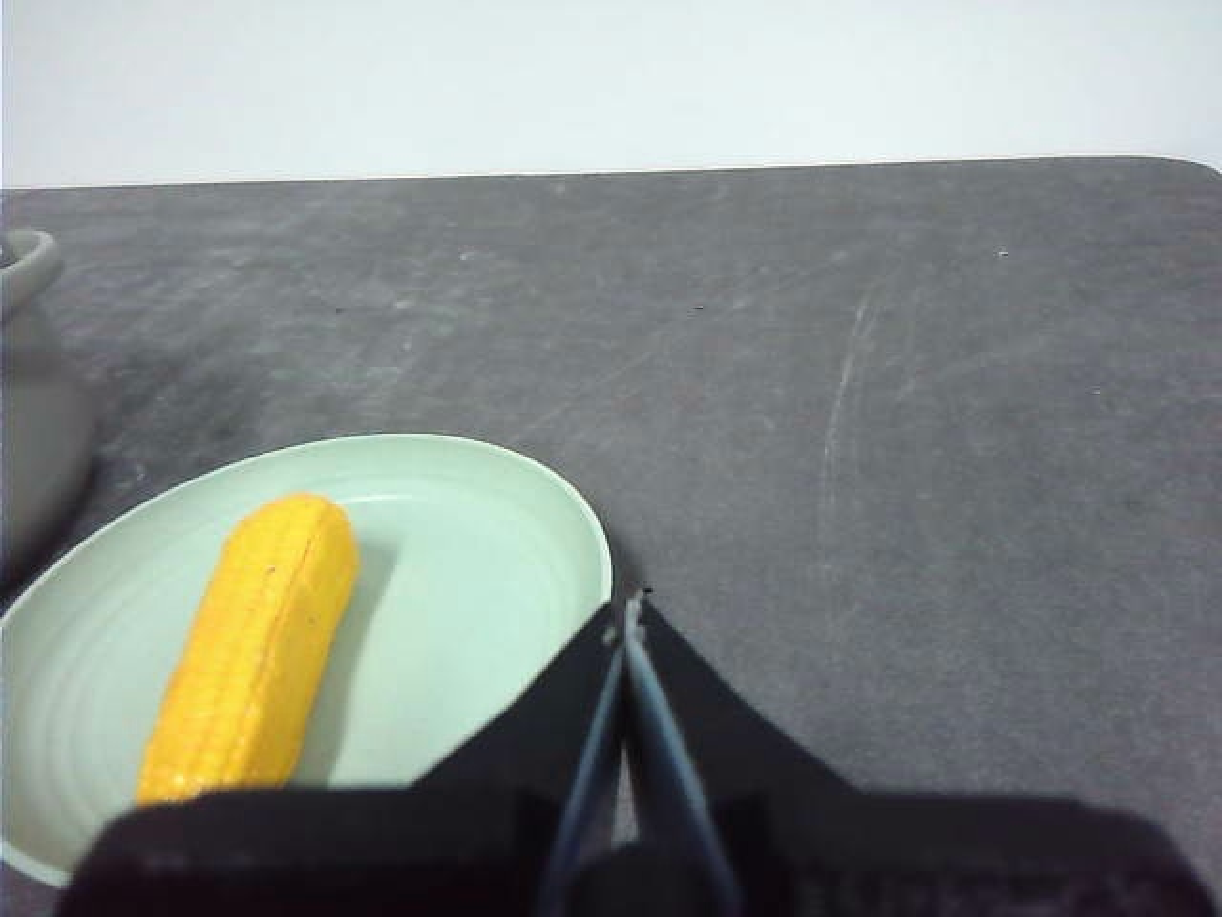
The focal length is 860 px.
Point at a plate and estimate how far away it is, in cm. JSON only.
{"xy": [485, 558], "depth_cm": 32.7}
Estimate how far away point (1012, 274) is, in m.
0.528
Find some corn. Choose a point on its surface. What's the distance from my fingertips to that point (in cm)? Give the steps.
Where the fingertips would meet: at (625, 622), depth ≈ 13.4 cm
Corn: at (243, 682), depth ≈ 23.9 cm
Ahead = object depth - fingertip depth = 23.9 - 13.4 = 10.5 cm
Right of the fingertips ≈ -10.6 cm
Down from the fingertips ≈ 3.7 cm
Distance = √(ahead² + right² + down²) = √(10.5² + (-10.6)² + 3.7²) = 15.4 cm
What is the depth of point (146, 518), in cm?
33.3
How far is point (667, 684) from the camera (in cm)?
10.1
